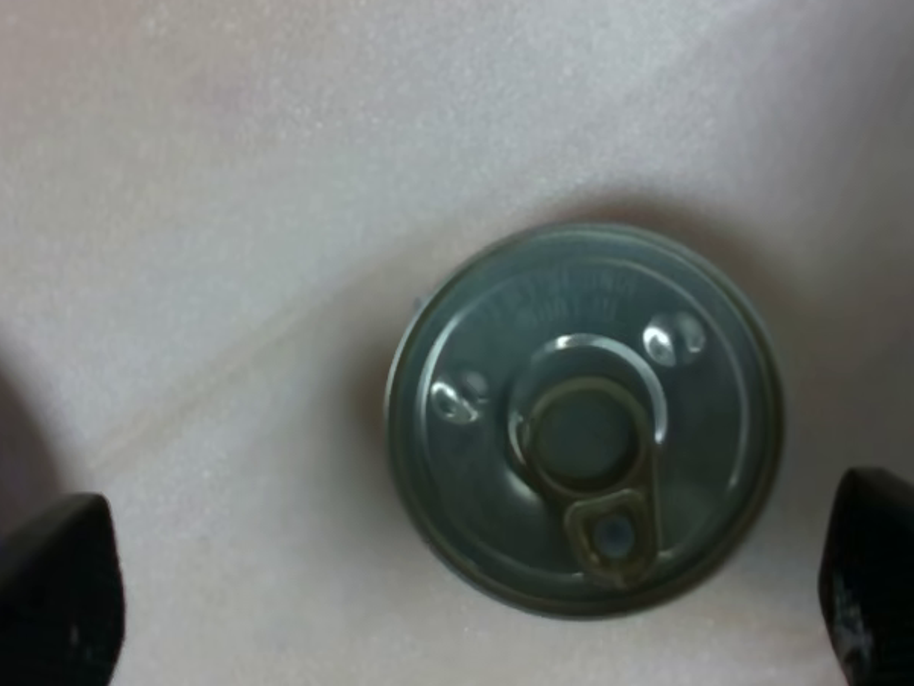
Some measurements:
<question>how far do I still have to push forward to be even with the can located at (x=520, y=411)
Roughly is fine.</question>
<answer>5 centimetres or so.</answer>
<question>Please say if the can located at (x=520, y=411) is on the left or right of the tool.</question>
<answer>Right.</answer>
